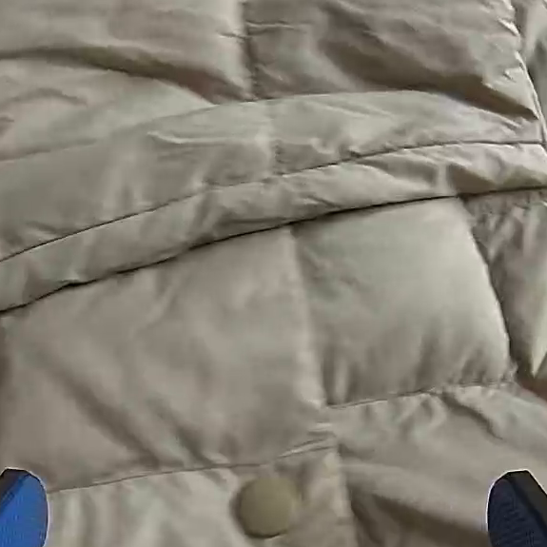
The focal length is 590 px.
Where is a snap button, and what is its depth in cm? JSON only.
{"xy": [269, 506], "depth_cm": 13.9}
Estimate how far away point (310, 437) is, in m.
0.15
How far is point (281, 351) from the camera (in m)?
0.15
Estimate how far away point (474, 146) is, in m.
0.17
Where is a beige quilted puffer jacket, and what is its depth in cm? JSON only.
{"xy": [260, 195], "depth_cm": 15.9}
